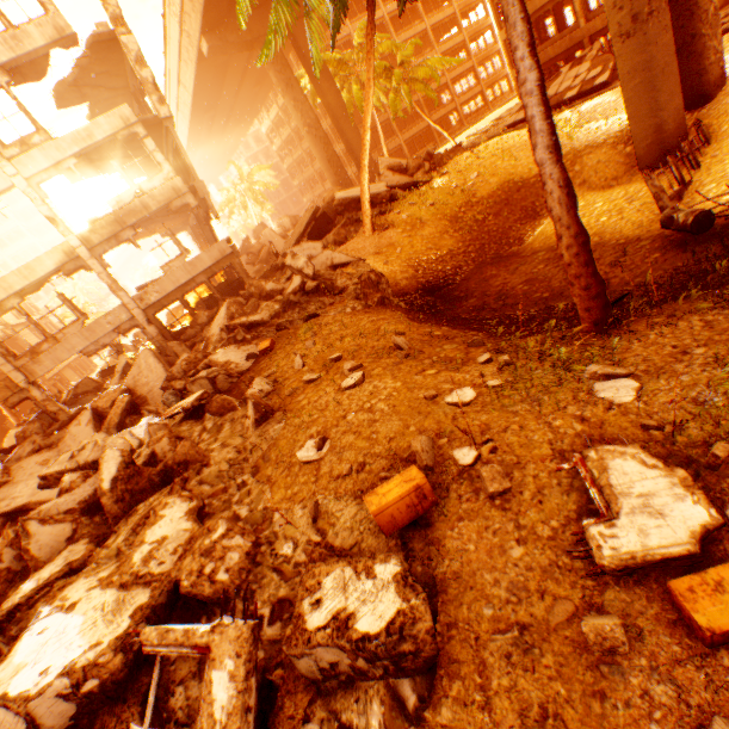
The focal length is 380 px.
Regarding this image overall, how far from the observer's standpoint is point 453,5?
152 feet

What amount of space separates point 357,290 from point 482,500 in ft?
33.1

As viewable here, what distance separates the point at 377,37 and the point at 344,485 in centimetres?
3642

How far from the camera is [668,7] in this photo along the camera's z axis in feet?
43.0

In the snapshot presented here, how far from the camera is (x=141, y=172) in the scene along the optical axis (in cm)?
2196

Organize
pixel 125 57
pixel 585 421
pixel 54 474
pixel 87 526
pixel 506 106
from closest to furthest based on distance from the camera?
1. pixel 585 421
2. pixel 87 526
3. pixel 54 474
4. pixel 125 57
5. pixel 506 106

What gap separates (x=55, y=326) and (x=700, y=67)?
68.1 metres

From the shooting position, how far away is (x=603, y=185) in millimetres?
15633

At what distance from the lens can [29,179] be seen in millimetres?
14520

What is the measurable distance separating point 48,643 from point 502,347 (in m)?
7.58

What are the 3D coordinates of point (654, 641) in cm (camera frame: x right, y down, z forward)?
(211, 201, 277)

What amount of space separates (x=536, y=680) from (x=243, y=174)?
55.6m

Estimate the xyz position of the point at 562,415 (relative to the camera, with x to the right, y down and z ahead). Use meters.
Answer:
(2.36, 0.61, 4.54)

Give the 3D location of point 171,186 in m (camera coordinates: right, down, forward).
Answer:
(-8.35, -7.69, 16.50)

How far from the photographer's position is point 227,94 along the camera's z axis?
39.3m

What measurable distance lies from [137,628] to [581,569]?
4761 millimetres

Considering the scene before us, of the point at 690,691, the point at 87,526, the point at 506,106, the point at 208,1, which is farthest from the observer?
the point at 506,106

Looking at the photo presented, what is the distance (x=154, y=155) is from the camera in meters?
16.1

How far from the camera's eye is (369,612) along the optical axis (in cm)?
342

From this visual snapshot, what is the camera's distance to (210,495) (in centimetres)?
650

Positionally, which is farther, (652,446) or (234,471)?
(234,471)

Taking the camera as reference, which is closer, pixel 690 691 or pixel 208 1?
pixel 690 691

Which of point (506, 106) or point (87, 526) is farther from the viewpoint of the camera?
point (506, 106)
